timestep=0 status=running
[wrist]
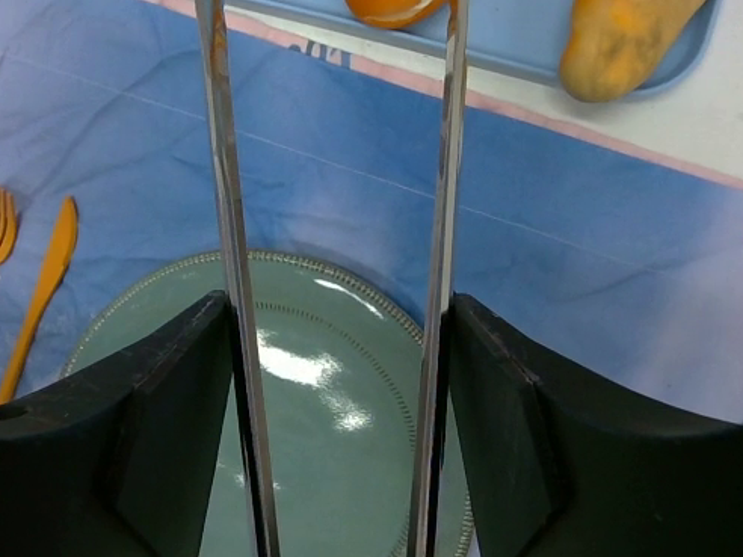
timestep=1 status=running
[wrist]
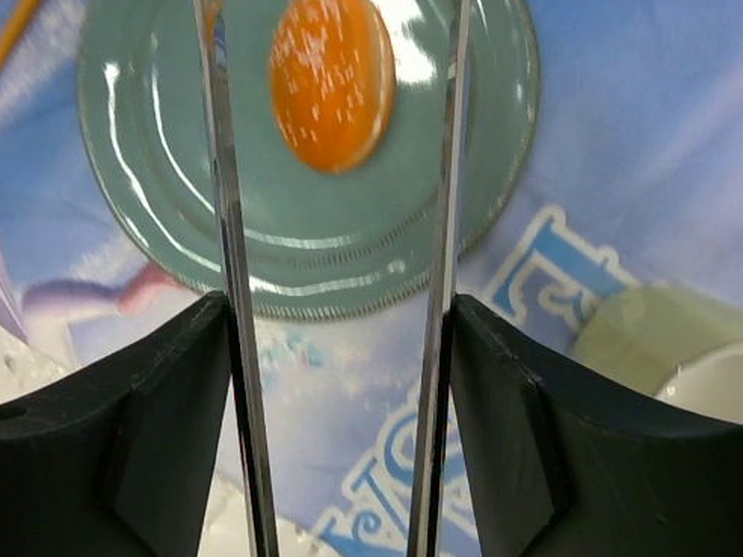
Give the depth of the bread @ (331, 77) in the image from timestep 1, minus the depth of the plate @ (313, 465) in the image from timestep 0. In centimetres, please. -5.6 cm
